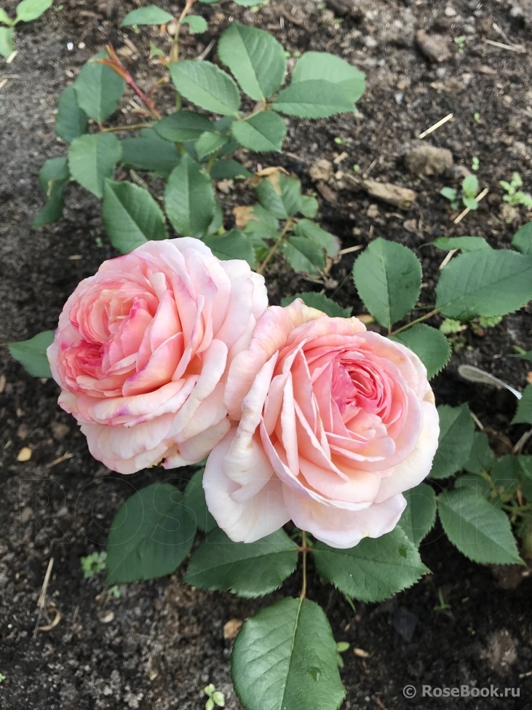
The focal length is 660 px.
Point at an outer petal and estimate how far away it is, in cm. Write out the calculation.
Pixel: (249, 509)
Endpoints: (217, 445), (264, 535)
Apparent size = √((264 - 217)² + (535 - 445)²) = 102 px
Actual size ≈ 4.1 cm
Distance = focal length × actual size / apparent size = 660 × 4.1 / 102 = 26.5 cm
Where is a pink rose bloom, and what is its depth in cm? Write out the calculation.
Pixel: (321, 431)
Endpoints: (253, 540), (375, 333)
Apparent size = √((375 - 253)² + (540 - 333)²) = 240 px
Actual size ≈ 9.4 cm
Distance = focal length × actual size / apparent size = 660 × 9.4 / 240 = 25.9 cm
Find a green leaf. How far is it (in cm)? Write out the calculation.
Pixel: (370, 566)
Endpoints: (316, 568), (423, 563)
Apparent size = √((423 - 316)² + (568 - 563)²) = 107 px
Actual size ≈ 5.2 cm
Distance = focal length × actual size / apparent size = 660 × 5.2 / 107 = 32.1 cm
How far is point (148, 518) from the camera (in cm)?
37.3
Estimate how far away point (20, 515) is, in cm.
47.6
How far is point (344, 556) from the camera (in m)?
0.338
